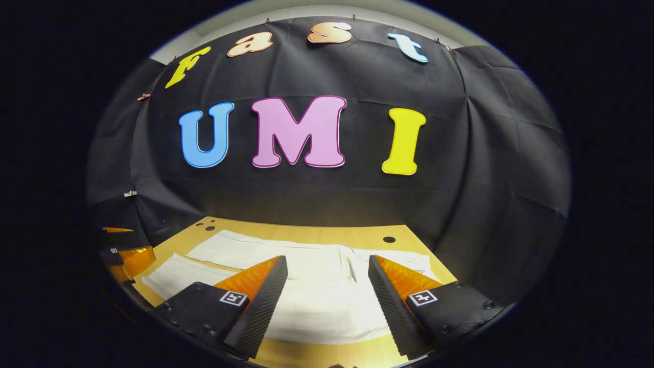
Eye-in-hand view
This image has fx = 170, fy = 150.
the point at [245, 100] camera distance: 486 mm
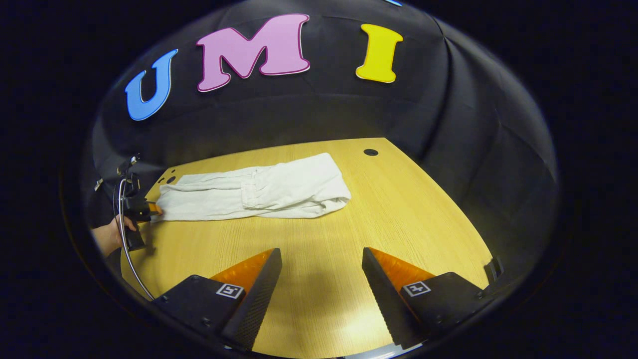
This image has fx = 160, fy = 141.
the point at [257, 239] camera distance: 306 mm
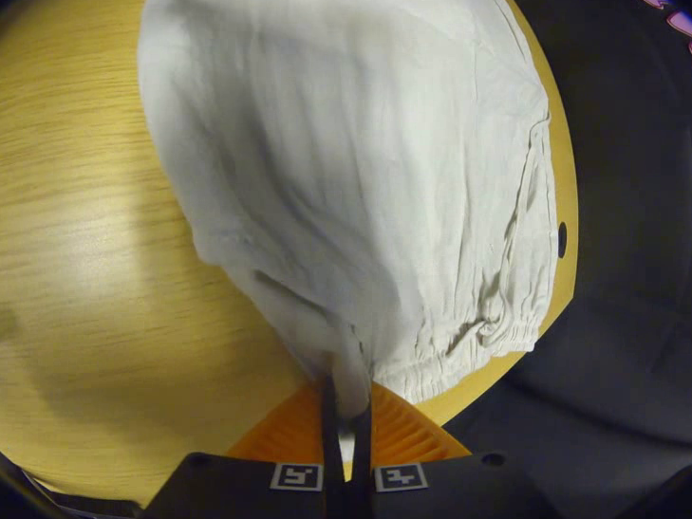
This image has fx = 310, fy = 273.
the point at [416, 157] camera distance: 144 mm
